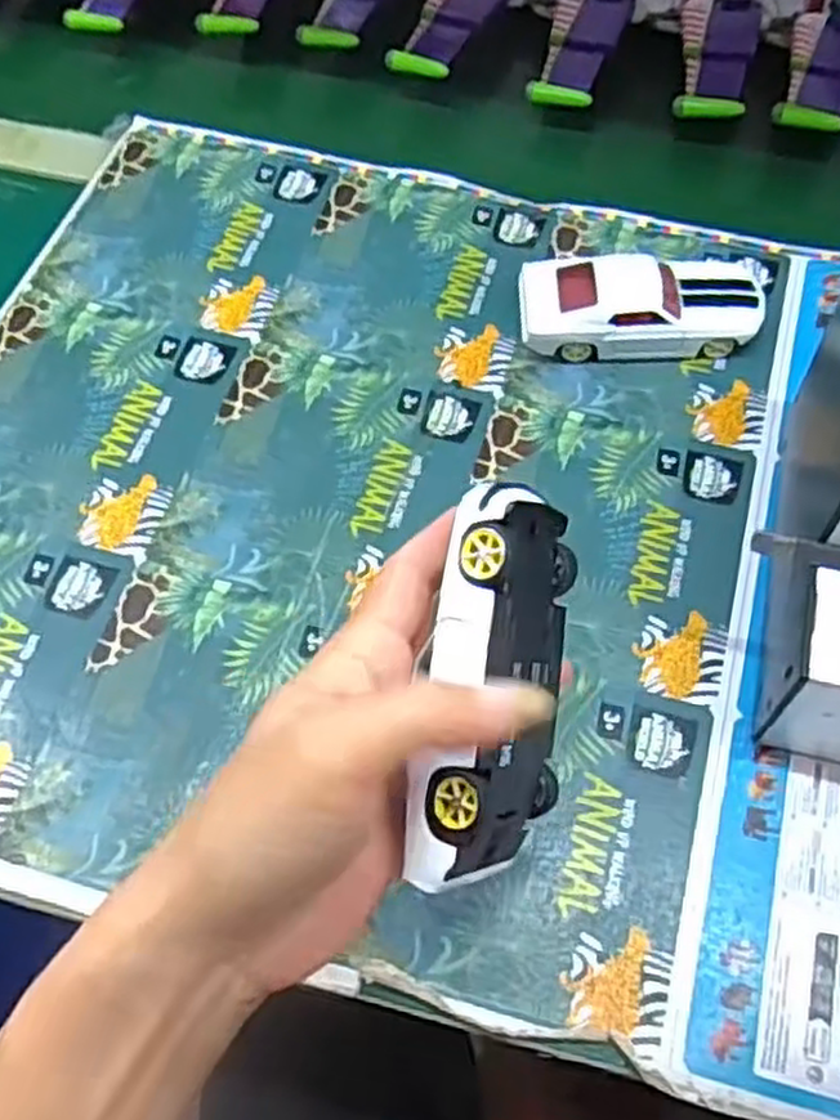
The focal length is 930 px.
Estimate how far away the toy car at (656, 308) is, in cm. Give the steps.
Endpoints: (518, 310), (767, 304)
Real size: about 13.5 cm
Size in pixels = sqrt((767 - 518)^2 + (310 - 304)^2) = 249 px
Distance from the camera = focal length * real size / size in pixels = 930 * 13.5 / 249 = 50.4 cm
